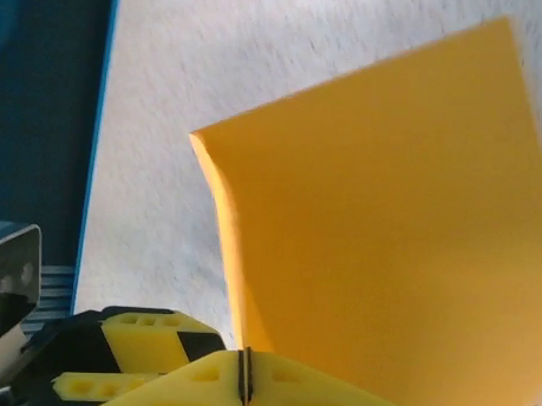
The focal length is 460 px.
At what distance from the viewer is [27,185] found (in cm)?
64.9

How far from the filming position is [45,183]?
663 millimetres

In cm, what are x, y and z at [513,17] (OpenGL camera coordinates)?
(11.5, 8.9, -22.8)

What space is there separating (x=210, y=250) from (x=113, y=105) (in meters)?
0.31

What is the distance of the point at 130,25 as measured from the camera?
0.59 m

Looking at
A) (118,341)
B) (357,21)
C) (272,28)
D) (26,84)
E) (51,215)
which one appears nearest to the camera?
(118,341)

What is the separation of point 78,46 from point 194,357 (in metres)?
0.58

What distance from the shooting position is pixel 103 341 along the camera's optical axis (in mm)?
226

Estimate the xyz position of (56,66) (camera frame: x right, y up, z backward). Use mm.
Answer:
(-308, 196, -642)

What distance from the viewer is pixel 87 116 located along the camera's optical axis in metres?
0.68

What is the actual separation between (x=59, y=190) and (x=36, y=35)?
221 millimetres

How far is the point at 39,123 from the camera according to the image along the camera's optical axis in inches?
25.30

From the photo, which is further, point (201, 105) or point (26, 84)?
point (26, 84)

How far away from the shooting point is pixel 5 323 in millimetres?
186

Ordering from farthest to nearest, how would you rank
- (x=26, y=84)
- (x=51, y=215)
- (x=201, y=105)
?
(x=51, y=215) > (x=26, y=84) > (x=201, y=105)

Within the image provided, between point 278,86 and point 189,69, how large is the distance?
147 mm

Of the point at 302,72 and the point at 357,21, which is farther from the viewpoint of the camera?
the point at 302,72

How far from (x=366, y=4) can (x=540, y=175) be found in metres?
0.16

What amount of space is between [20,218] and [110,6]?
0.34m

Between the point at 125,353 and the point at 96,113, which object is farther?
the point at 96,113

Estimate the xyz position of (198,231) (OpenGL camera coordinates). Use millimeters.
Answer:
(-67, -27, -425)

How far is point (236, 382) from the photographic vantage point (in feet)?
0.24

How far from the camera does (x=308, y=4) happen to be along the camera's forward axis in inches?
13.25
